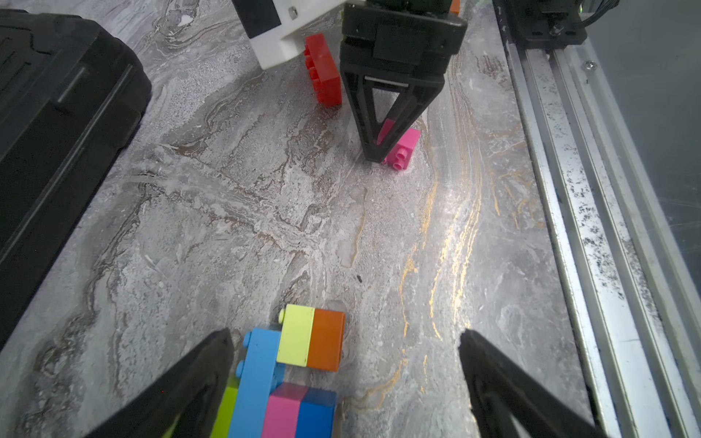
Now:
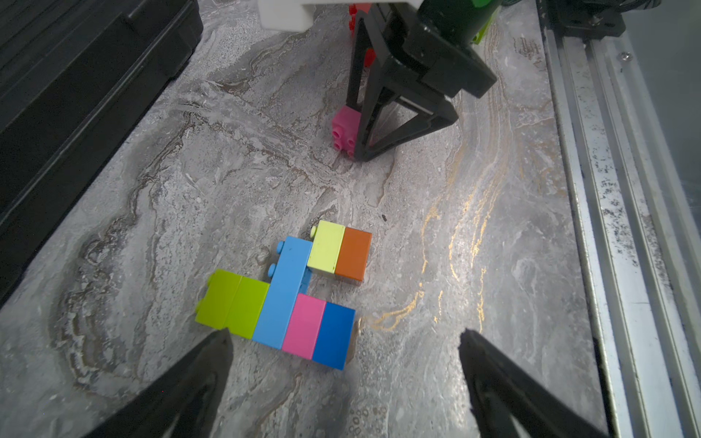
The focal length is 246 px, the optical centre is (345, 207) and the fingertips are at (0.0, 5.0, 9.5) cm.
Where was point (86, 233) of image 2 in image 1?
[41, 341]
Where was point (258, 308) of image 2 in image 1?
[227, 420]
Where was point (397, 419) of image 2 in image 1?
out of view
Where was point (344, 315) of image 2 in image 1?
[321, 412]
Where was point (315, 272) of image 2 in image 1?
[287, 365]
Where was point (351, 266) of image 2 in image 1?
[324, 355]
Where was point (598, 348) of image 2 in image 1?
[593, 398]
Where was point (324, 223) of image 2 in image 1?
[292, 307]
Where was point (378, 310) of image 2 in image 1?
[361, 387]
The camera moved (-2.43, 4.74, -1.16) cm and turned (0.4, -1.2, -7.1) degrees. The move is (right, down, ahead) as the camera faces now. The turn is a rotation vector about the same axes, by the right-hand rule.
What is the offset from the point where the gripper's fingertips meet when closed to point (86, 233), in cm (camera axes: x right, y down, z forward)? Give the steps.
Same point in image 1: (41, 341)
Lens distortion: small, but non-square pixels can throw off triangulation
Depth: about 20.3 cm
Right of the camera = (x - centre x) * depth / focal length = (86 - 345) * 20.3 / 246 = -21.4 cm
Down from the camera = (y - centre y) * depth / focal length = (233 - 207) * 20.3 / 246 = 2.1 cm
Offset = (right, down, depth) - fingertips = (-21.4, 2.1, 20.3) - (0.0, 5.0, 9.5) = (-21.4, -2.9, 10.8) cm
Between the fingers? no
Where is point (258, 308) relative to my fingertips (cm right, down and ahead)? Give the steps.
Same point in image 1: (227, 420)
Lens distortion: small
Corrected for the turn = (227, 420) rotated by (-0.4, 1.2, 7.1) degrees = (207, 405)
Disparity in y = 405 - 308 = 97 px
Pixels from centre = 405 - 207 = 198 px
Depth = (focal length * move down - pixels from centre * move ahead) / disparity = (246 * 4.74 - 198 * (-1.16)) / 97 = (1166.04 - (-229.68)) / 97 = 1395.72 / 97 = 14.4 cm
Right of the camera: about -5.1 cm
Down from the camera: about 5.6 cm
Offset = (right, down, depth) - fingertips = (-5.1, 5.6, 14.4) - (0.0, 5.0, 9.5) = (-5.1, 0.6, 4.9) cm
Between the fingers? no
